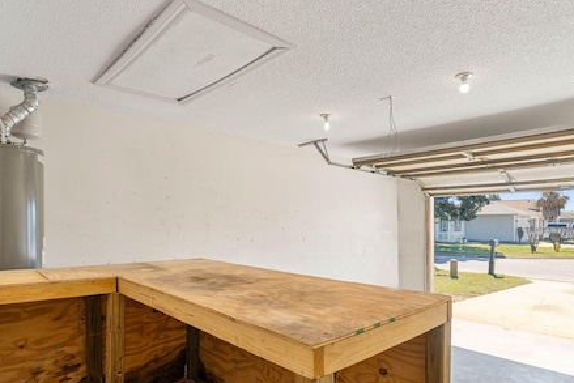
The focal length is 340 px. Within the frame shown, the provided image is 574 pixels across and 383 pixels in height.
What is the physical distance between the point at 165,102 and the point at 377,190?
378 centimetres

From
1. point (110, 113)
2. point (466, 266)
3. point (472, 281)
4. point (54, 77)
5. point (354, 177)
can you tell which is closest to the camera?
point (54, 77)

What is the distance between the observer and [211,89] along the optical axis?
2.69 m

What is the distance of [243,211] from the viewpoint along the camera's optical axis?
4041mm

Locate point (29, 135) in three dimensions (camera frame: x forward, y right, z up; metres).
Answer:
(2.69, -1.81, 0.38)

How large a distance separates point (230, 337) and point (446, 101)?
101 inches

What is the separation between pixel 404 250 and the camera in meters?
5.87

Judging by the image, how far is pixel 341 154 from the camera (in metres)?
5.13

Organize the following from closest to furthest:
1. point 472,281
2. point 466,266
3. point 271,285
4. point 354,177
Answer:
1. point 271,285
2. point 354,177
3. point 472,281
4. point 466,266

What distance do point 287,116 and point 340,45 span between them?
1.39m

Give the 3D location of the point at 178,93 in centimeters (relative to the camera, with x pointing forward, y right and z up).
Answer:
(280, -81, 74)

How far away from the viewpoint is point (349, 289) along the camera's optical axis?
1339mm

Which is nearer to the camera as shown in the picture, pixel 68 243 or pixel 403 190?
pixel 68 243

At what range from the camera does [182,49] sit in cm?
208

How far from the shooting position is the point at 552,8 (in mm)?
1535

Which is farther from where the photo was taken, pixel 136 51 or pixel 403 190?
pixel 403 190

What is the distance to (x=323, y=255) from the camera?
15.9 feet

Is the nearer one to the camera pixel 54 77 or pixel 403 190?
pixel 54 77

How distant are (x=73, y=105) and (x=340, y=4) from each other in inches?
97.6

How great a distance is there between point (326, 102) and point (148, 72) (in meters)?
1.32

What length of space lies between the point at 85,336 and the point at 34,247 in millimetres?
748

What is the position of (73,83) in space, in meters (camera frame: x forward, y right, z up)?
(2.67, -1.48, 0.75)

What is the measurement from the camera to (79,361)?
6.96 feet
